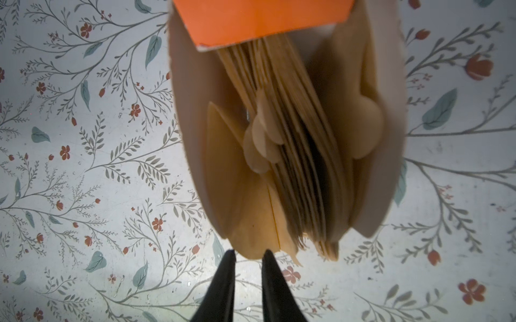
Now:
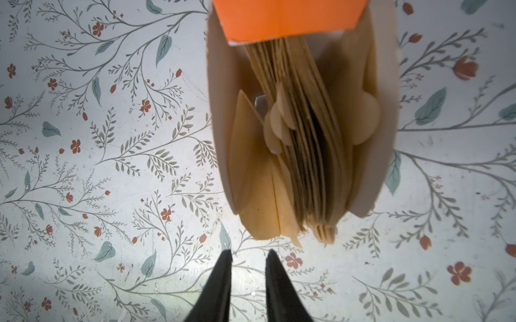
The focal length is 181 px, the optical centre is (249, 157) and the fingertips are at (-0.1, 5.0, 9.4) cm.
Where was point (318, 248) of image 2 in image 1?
[317, 262]
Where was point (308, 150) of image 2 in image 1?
[300, 166]
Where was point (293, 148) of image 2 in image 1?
[284, 164]
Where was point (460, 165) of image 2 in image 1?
[473, 174]
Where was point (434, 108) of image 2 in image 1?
[444, 111]
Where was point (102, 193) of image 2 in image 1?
[92, 201]
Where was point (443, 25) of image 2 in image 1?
[454, 19]
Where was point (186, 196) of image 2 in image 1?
[177, 205]
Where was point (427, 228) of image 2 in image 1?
[435, 242]
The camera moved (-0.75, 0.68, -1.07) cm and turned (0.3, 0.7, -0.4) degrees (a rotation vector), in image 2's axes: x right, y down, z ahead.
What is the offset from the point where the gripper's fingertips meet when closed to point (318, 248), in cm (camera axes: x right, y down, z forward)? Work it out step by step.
In image 1: (317, 262)
Lens distortion: small
Corrected for the turn = (317, 262) rotated by (-0.3, -0.7, 0.4) degrees = (314, 263)
Parallax in y = 263 - 248 = 15 px
Pixels from centre = 263 - 157 = 106 px
Depth = (focal length · move down - pixels from centre · move ahead) / parallax = (181 · 0.68 - 106 · (-1.07)) / 15 = (123.08 - (-113.42)) / 15 = 236.5 / 15 = 15.8 cm
Right of the camera ≈ 6.0 cm
Down from the camera ≈ 7.5 cm
Offset = (right, down, depth) - fingertips = (6.0, 7.5, 15.8) - (-0.1, 5.0, 9.4) = (6.1, 2.5, 6.4) cm
Between the fingers? no
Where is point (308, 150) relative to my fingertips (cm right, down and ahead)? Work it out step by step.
In image 1: (300, 166)
Lens distortion: small
Corrected for the turn = (300, 166) rotated by (-0.3, -0.7, 0.4) degrees = (298, 167)
Parallax in y = 167 - 150 = 17 px
Pixels from centre = 167 - 157 = 10 px
Depth = (focal length · move down - pixels from centre · move ahead) / parallax = (181 · 0.68 - 10 · (-1.07)) / 17 = (123.08 - (-10.7)) / 17 = 133.78 / 17 = 7.9 cm
Right of the camera = (x - centre x) · depth / focal length = (308 - 249) · 7.9 / 181 = 2.6 cm
Down from the camera = (y - centre y) · depth / focal length = (150 - 157) · 7.9 / 181 = -0.3 cm
Offset = (right, down, depth) - fingertips = (2.6, -0.3, 7.9) - (-0.1, 5.0, 9.4) = (2.7, -5.3, -1.5) cm
Between the fingers? no
